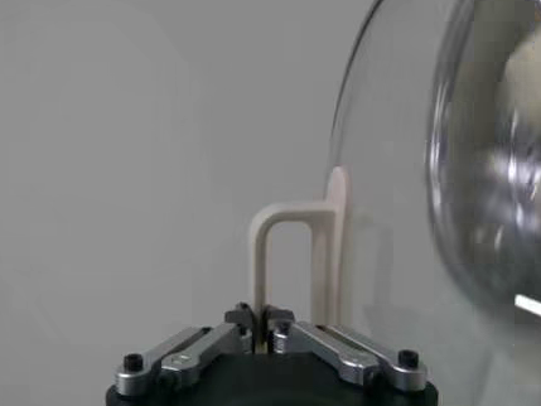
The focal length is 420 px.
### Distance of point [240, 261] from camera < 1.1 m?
Yes

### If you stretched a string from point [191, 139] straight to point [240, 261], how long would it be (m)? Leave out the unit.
0.176

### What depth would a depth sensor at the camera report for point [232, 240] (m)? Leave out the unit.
0.557

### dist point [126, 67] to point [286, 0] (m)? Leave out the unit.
0.208

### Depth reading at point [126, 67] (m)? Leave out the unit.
0.505

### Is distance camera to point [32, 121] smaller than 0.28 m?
No

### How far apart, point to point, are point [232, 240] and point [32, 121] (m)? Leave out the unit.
0.306

